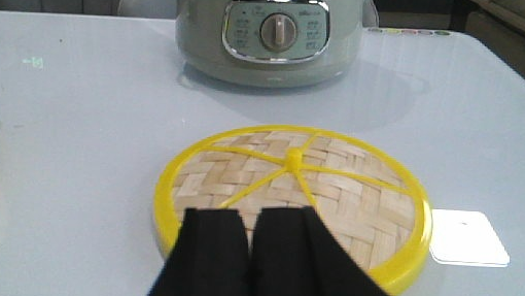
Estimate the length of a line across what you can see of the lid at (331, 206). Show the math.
Actual span: about 21.3 cm
Endpoints: (162, 175), (430, 224)
Span in the image = sqrt((430 - 162)^2 + (224 - 175)^2) = 272 px
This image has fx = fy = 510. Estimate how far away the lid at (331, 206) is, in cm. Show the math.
Distance = focal length * actual span / span in the image = 510 * 21.3 / 272 = 39.9 cm
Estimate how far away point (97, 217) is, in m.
0.404
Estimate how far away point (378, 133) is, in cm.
54.6
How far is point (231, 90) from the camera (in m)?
0.630
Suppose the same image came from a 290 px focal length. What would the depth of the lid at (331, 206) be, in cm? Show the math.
Distance = focal length * actual span / span in the image = 290 * 21.3 / 272 = 22.7 cm
